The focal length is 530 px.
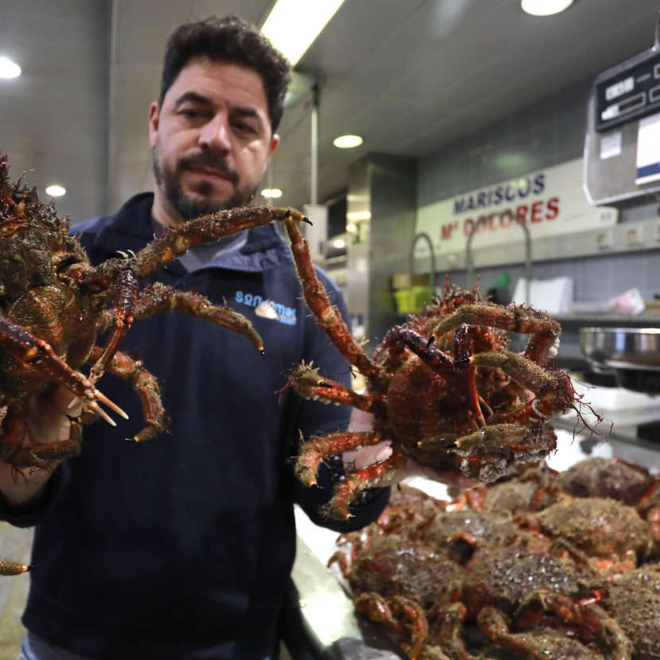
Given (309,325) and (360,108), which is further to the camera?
(360,108)

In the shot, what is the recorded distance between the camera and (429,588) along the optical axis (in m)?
1.25

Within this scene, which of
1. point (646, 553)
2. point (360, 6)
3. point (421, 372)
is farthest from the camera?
point (360, 6)

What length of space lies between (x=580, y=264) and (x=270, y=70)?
3099 mm

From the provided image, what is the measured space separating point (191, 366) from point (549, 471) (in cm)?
144

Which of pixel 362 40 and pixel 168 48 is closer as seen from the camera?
pixel 168 48

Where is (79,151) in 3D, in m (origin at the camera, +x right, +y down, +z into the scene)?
(-0.54, -0.39, 1.18)

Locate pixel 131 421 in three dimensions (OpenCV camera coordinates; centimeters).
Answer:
(-44, 20, 121)

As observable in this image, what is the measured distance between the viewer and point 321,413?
1.32 metres

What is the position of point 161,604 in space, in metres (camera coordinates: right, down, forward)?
(-0.37, 0.60, 1.17)

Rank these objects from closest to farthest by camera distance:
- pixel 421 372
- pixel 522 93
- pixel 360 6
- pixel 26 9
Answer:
pixel 421 372
pixel 26 9
pixel 360 6
pixel 522 93

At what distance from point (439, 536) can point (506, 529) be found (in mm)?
183

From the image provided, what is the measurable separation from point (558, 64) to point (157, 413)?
3448mm

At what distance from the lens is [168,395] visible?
1214 millimetres

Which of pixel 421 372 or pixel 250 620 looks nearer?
pixel 421 372

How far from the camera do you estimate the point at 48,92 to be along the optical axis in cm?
131

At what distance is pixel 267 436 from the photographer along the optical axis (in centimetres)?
129

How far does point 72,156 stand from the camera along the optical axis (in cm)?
115

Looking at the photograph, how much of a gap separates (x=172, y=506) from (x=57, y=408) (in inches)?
19.5

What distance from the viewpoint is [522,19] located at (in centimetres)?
271

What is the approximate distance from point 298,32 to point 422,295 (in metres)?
1.53

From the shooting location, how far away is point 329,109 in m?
3.70

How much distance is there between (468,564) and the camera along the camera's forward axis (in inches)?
51.7
